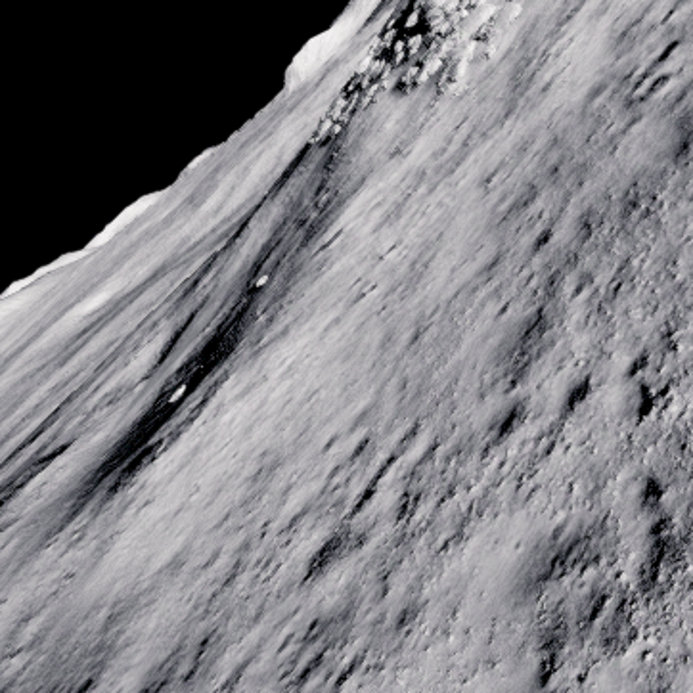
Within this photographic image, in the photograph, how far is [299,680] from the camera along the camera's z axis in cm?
929

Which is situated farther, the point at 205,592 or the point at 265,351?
the point at 265,351

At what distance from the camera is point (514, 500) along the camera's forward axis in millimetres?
8513

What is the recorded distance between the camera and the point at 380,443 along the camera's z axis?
38.2 feet

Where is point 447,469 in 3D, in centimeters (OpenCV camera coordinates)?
(163, 189, 987)

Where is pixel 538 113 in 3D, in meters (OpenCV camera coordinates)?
(5.06, -6.13, 15.17)

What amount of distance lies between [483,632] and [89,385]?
1804 inches

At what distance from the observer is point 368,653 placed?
28.5 feet

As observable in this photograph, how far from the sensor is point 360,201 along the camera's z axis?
21143mm

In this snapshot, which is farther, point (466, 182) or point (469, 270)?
point (466, 182)

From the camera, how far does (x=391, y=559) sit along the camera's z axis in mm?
9552

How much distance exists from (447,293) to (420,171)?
23.7ft

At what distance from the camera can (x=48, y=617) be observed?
54.5 feet

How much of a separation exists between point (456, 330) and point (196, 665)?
745 centimetres

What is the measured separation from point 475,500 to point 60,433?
33611 millimetres

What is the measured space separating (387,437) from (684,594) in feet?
19.9

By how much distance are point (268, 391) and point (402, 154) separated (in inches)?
404

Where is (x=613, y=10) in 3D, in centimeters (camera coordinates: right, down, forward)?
(724, -913, 1528)

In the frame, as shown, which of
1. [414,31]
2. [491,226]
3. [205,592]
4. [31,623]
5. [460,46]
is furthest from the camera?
[414,31]

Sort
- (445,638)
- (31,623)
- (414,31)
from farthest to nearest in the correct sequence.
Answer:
(414,31) > (31,623) > (445,638)

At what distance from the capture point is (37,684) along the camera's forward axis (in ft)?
48.2

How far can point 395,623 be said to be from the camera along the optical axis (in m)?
8.68

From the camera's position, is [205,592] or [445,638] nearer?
[445,638]
